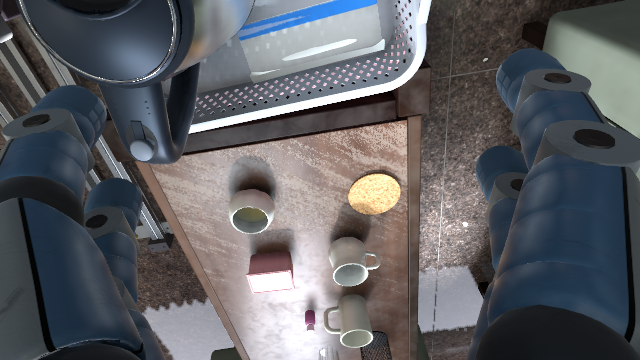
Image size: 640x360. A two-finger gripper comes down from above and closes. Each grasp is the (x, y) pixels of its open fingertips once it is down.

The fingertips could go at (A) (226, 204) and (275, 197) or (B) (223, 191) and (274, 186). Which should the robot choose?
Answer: A

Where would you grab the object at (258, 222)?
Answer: [[228, 198], [276, 204]]

